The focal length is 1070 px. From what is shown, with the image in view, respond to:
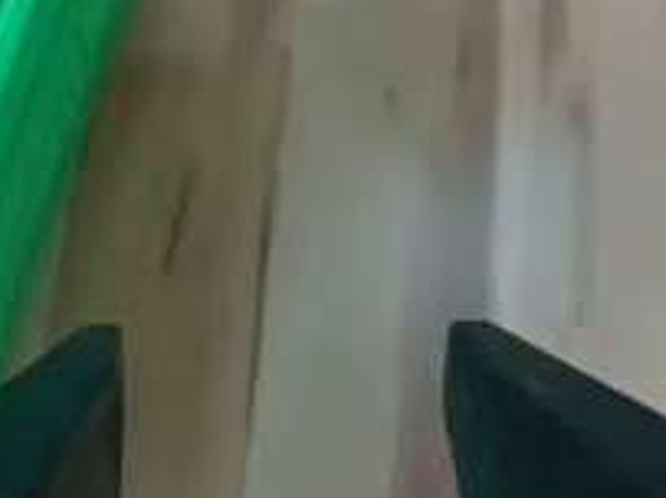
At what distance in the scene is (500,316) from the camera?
217mm

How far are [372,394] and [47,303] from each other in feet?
0.232

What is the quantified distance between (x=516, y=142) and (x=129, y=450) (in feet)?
0.336

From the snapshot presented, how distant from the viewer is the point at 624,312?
21.7 cm

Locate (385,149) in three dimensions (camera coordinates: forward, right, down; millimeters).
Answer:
(230, 10, -22)

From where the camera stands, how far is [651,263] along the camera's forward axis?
22.0 cm

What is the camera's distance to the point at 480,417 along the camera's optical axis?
98 mm

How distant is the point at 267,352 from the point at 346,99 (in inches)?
2.30

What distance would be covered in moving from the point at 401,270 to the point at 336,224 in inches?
0.66

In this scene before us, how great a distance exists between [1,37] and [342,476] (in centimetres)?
10.5

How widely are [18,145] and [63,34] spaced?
2.5 cm

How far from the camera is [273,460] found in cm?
21.0

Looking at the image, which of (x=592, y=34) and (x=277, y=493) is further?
(x=592, y=34)

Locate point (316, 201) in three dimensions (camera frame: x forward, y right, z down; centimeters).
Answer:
(22.6, -0.4, -1.0)

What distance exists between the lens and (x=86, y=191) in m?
0.229

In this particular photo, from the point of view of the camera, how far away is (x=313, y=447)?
21.1 cm

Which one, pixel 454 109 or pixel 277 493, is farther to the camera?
pixel 454 109

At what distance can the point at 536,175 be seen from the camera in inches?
8.91

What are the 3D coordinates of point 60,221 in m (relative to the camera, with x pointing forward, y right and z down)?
(0.227, -0.060, -0.006)

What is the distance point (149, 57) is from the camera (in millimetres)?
239
